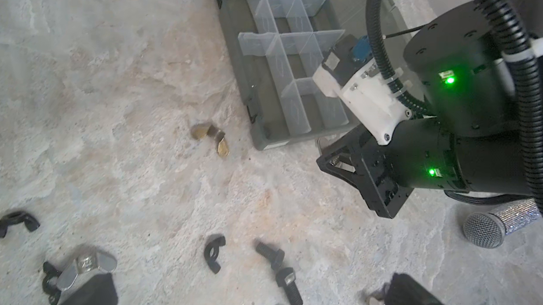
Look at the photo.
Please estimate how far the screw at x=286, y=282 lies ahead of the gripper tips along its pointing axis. 16.9 cm
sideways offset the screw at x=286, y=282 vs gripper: Right 4.6 cm
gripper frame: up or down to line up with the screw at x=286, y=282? Down
